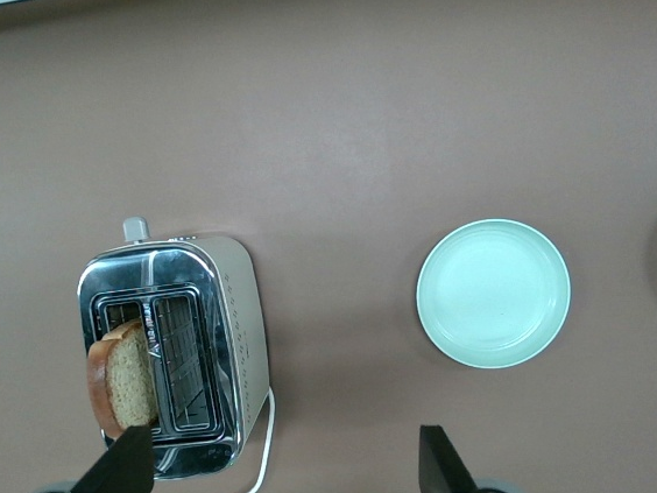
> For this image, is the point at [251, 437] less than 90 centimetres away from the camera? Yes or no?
yes
